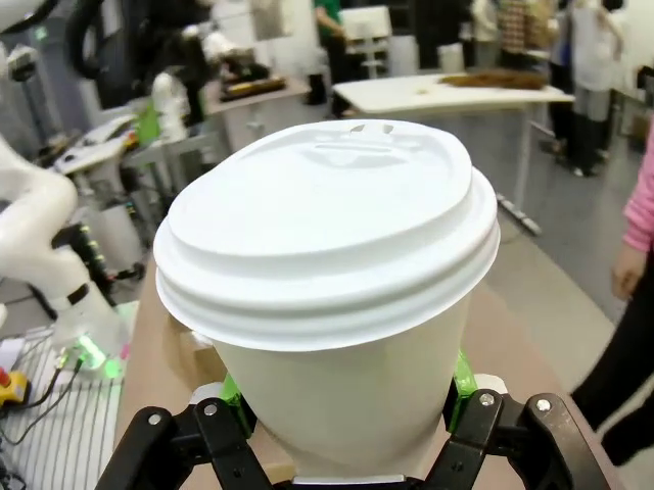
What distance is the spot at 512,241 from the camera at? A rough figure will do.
Around 2.0 m.
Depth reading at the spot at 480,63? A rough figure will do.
Its depth is about 4.2 m.
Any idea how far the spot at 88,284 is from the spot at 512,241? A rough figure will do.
About 2.1 m apart.
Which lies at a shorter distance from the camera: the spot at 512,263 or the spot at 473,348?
That's the spot at 473,348.
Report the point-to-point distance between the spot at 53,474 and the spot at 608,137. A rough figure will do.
That's roughly 3.8 m.
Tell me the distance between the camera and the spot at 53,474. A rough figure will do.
Its depth is about 0.5 m.
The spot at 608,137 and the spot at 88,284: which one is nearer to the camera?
Pretty sure it's the spot at 88,284.
